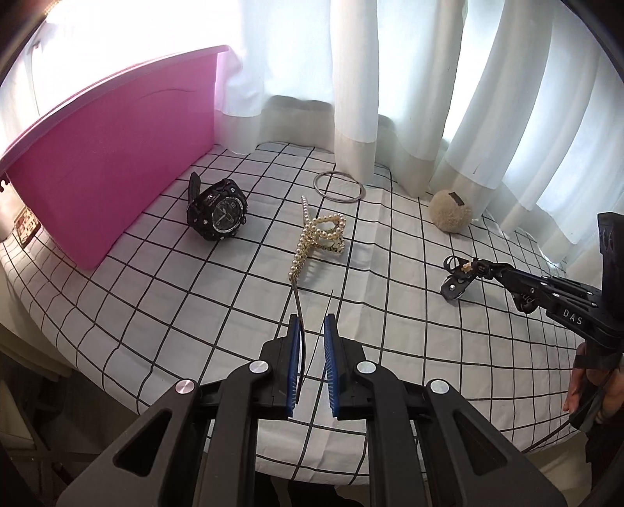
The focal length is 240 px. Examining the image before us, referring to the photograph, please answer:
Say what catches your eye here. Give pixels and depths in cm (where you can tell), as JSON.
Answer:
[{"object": "white tablecloth", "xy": [164, 312], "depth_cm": 19.2}, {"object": "pink storage bin", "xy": [113, 156]}, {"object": "silver bangle", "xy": [339, 186]}, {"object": "black wristwatch", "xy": [217, 213], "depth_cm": 22.1}]

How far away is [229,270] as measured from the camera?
0.230 metres

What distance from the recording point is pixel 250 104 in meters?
0.299

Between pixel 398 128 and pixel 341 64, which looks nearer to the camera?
pixel 341 64

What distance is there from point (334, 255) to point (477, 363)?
0.201 m

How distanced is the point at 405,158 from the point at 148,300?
37.4cm

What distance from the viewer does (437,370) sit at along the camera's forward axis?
0.191 metres

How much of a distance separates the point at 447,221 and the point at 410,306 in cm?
14.4

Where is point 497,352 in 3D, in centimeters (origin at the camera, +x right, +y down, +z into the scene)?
(21.7, 10.7, 20.3)

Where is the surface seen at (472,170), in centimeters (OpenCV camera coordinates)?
(23.2, -13.1, 27.3)

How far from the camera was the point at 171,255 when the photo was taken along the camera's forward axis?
0.756 feet

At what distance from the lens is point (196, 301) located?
0.205 meters

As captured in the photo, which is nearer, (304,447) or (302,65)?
(304,447)

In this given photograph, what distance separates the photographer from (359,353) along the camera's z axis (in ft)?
0.295

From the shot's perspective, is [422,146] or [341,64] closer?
[341,64]

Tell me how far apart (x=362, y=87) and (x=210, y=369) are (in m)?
0.329

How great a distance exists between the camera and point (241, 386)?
0.066 m

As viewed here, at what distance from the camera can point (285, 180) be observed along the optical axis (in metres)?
0.323
